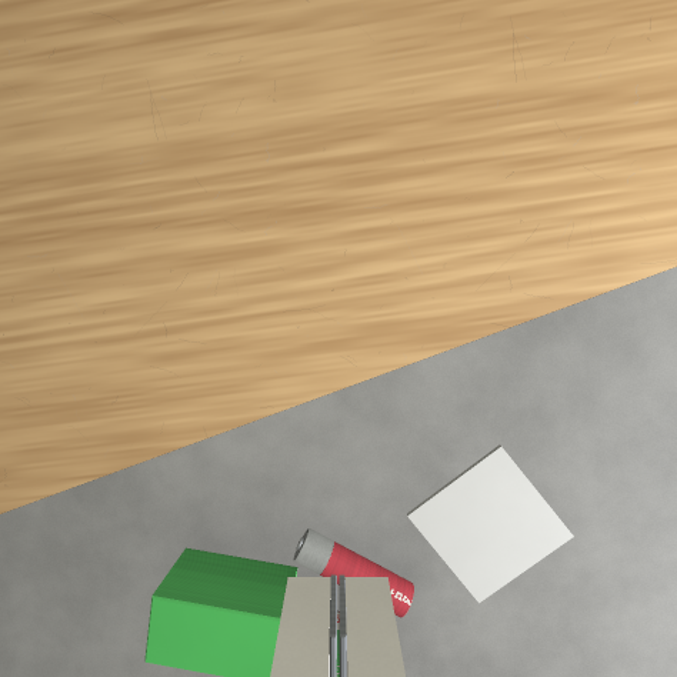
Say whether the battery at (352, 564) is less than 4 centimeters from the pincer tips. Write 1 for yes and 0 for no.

0

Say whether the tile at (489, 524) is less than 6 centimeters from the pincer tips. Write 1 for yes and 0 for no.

0

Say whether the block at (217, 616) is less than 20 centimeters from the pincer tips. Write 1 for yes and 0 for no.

1

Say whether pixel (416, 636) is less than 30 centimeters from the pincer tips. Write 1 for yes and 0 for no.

1

